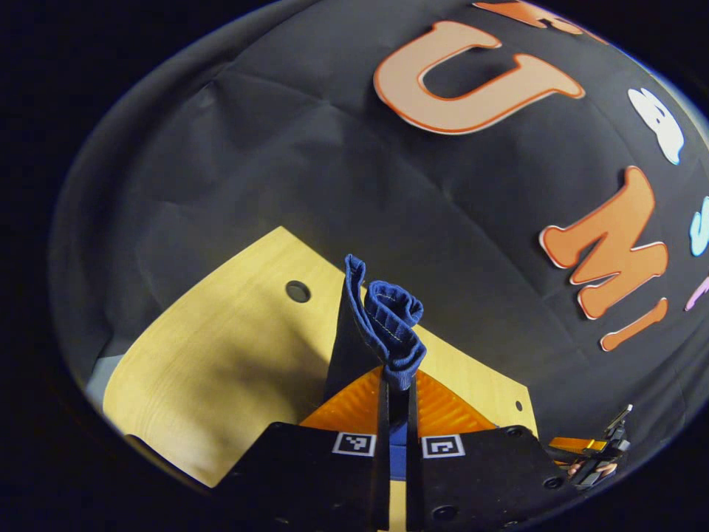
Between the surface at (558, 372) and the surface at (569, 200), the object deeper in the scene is the surface at (558, 372).
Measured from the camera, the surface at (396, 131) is 13.8 inches away.
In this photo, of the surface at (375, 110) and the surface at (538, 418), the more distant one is the surface at (538, 418).
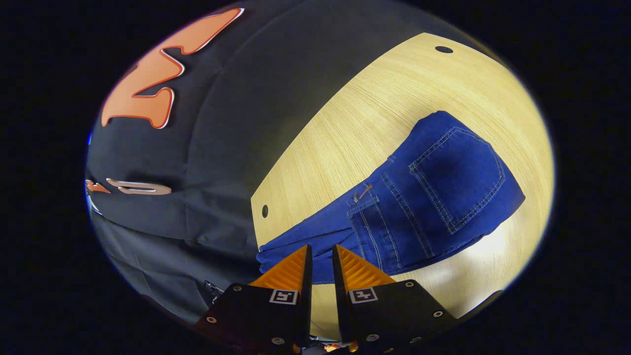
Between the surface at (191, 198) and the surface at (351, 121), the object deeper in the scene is the surface at (191, 198).
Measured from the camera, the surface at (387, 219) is 7.6 inches away.
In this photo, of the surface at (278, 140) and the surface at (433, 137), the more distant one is the surface at (278, 140).
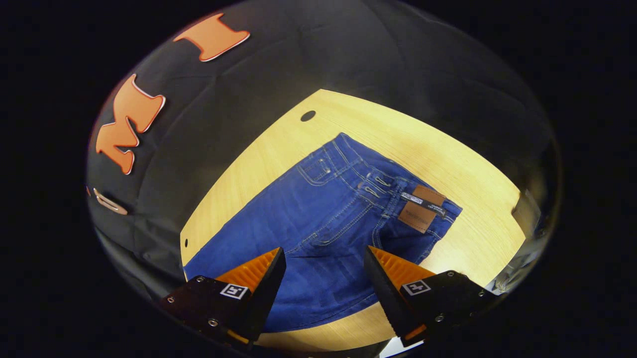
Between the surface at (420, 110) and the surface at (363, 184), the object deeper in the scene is the surface at (420, 110).
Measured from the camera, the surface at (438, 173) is 7.7 inches away.
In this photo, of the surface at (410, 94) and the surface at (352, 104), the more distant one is the surface at (410, 94).
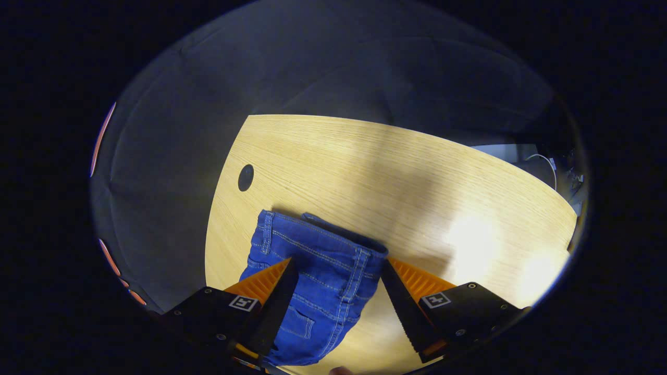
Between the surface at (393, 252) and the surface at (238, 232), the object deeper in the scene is the surface at (238, 232).
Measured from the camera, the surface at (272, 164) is 9.1 inches away.
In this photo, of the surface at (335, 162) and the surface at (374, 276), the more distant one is the surface at (335, 162).
